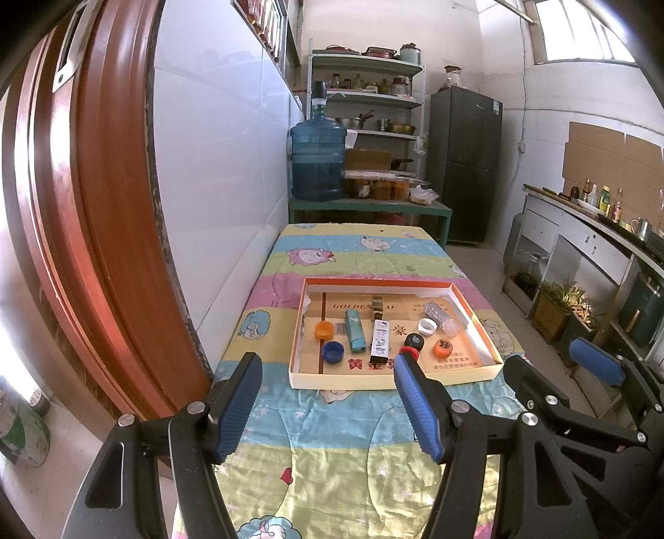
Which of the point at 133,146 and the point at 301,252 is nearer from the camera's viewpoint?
the point at 133,146

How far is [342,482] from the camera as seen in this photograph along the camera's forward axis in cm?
20.3

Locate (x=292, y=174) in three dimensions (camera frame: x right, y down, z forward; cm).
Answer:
(-17.1, -54.8, 111.9)

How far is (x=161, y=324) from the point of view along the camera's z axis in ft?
0.687

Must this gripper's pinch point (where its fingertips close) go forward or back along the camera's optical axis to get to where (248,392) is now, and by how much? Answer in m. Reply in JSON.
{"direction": "back", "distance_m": 0.036}

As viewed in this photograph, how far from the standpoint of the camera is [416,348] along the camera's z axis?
35.5 cm

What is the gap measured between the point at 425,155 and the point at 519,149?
925mm

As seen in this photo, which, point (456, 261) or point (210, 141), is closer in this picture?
point (210, 141)

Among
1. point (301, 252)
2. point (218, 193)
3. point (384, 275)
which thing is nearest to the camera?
point (218, 193)

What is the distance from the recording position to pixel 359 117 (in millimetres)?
1844

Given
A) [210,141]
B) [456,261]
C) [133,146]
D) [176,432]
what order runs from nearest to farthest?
[176,432], [133,146], [210,141], [456,261]

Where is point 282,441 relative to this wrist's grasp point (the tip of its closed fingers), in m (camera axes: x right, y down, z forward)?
(-0.051, 0.132, 0.110)

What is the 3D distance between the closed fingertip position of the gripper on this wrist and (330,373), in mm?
212

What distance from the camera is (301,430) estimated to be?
10.05 inches

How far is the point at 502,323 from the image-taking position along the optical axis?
0.419 metres

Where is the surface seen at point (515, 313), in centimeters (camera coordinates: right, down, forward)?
(116.8, 14.6, 127.8)

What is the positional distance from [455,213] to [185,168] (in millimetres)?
2267

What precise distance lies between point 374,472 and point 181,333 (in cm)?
25.6

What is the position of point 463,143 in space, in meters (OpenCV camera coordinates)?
(1.121, -1.219, 1.651)

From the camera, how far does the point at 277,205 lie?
2.661 feet

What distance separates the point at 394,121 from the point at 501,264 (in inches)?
64.96

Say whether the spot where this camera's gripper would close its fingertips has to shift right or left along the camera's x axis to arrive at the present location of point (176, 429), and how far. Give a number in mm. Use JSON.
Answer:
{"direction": "left", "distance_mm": 46}

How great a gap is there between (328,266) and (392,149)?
2062 mm

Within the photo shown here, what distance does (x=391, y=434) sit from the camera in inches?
9.84

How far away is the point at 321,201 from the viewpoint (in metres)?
1.131

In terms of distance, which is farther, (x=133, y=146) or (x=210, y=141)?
(x=210, y=141)

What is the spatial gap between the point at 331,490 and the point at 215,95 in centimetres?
50.1
